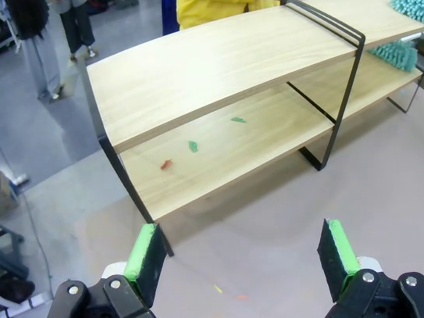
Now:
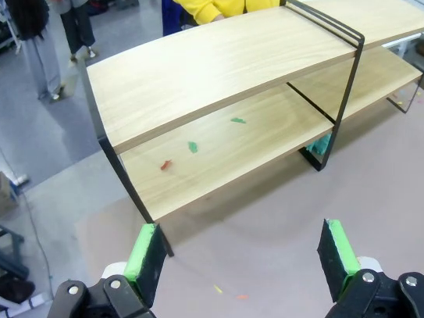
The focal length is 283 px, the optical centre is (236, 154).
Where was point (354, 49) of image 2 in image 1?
[355, 49]
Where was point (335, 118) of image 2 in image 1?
[335, 117]
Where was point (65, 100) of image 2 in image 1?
[64, 99]
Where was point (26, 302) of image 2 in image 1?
[26, 302]
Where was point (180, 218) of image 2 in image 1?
[180, 218]
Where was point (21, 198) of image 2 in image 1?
[21, 198]
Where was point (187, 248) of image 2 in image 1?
[187, 248]
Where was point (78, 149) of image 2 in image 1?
[78, 149]
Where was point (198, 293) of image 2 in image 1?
[198, 293]
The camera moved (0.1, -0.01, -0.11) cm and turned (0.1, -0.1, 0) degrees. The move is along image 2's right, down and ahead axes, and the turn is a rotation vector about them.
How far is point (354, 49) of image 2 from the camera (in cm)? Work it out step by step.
In image 1: (355, 49)
Lens distortion: too large to triangulate
Depth ≈ 41.0 cm
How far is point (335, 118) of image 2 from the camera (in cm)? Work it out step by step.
In image 1: (335, 117)
Lens distortion: too large to triangulate
Depth ≈ 56.6 cm
